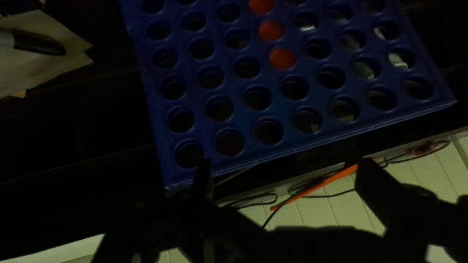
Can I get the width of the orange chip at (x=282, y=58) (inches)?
I'd say 1.0 inches.
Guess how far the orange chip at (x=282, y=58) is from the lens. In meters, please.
The orange chip at (x=282, y=58) sits about 0.253 meters away.
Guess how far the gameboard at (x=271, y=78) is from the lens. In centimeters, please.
Estimated at 24.4 centimeters.
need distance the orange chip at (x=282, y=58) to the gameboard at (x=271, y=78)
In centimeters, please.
~2.4 centimeters
